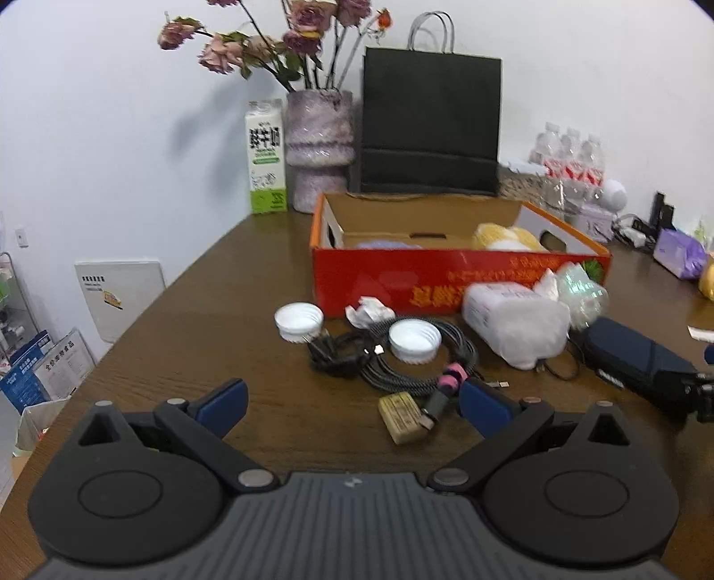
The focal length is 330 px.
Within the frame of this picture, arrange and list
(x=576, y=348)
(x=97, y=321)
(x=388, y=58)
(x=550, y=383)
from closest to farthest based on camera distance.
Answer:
(x=550, y=383) < (x=576, y=348) < (x=388, y=58) < (x=97, y=321)

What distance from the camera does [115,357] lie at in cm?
25.2

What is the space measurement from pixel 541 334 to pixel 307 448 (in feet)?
0.62

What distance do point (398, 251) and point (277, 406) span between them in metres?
0.16

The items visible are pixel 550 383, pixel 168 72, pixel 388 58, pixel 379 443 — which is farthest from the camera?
pixel 168 72

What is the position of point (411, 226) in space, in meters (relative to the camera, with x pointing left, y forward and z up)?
(-0.088, 0.503, 0.111)

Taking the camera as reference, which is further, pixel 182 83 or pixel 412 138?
pixel 182 83

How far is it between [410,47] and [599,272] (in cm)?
56.1

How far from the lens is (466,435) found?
0.636 ft

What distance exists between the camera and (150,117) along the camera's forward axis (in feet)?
2.09

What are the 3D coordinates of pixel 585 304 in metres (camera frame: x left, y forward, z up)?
(-0.211, 0.251, -0.005)

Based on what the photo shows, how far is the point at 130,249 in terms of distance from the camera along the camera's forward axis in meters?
0.82

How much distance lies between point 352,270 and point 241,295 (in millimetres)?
143

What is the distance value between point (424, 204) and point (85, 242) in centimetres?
105.1

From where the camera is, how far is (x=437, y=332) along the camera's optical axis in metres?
0.27

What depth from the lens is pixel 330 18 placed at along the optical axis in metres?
0.39

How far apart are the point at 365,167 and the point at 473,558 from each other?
1.991ft

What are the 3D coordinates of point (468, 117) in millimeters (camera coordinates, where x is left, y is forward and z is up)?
(-205, 510, 326)

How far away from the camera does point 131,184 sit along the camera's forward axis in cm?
72.7

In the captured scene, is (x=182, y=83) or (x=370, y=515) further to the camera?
(x=182, y=83)

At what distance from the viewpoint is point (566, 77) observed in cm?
51.3

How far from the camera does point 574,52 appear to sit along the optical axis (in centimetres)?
47.4

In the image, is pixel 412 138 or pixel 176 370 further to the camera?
pixel 412 138
